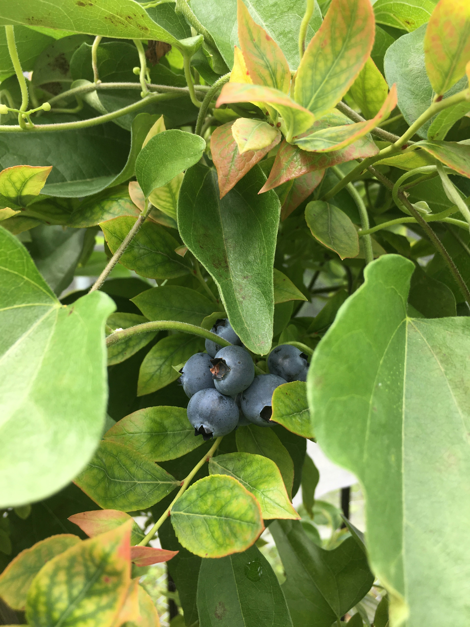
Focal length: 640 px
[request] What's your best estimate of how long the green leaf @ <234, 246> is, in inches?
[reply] 2.2
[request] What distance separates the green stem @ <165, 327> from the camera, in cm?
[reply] 18.0
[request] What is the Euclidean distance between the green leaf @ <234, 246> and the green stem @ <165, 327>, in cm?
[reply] 3.2
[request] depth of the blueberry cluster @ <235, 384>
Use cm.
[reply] 18.6
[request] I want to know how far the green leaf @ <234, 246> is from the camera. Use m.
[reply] 0.188
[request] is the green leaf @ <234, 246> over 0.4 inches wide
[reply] Yes
